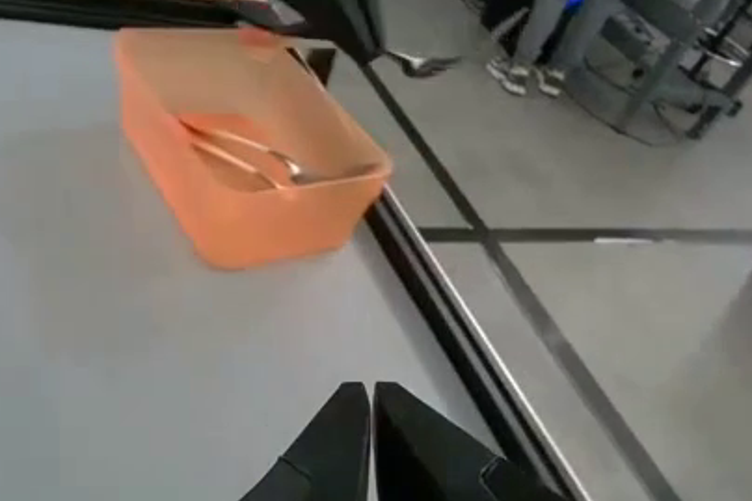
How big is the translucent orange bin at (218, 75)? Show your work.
Physical size ~ 20.2 cm
Edges: (132, 30), (332, 247)
Size in the image = sqrt((332 - 132)**2 + (247 - 30)**2) = 295 px
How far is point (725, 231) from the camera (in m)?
2.52
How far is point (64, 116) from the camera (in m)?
0.43
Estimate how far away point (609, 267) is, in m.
2.10
